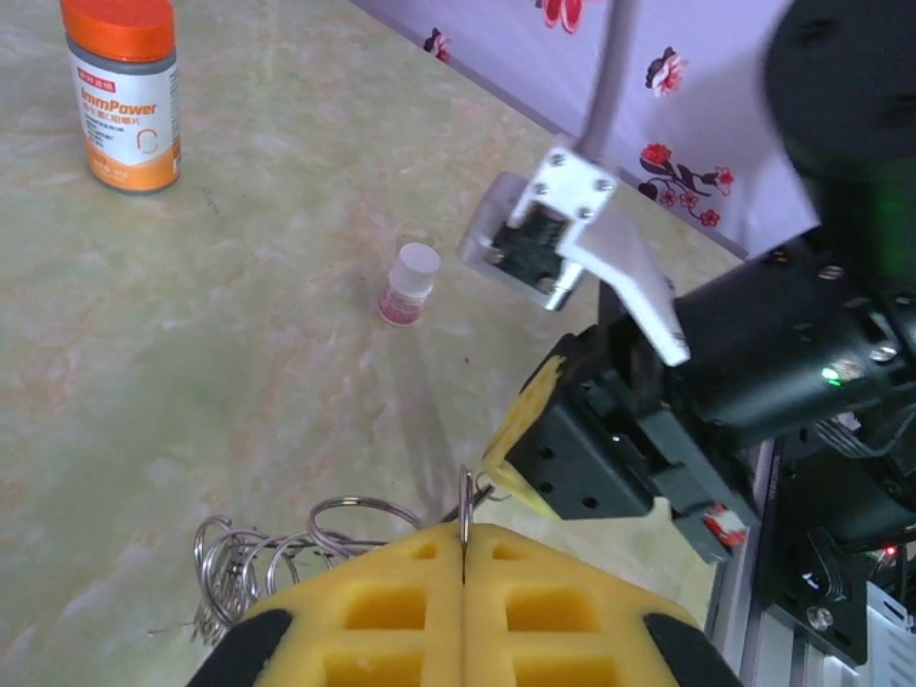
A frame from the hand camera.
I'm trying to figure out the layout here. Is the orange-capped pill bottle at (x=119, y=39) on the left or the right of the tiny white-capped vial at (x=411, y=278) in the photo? Left.
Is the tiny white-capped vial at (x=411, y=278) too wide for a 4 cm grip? Nope.
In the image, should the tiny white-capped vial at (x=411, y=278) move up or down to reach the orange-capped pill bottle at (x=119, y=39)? Up.
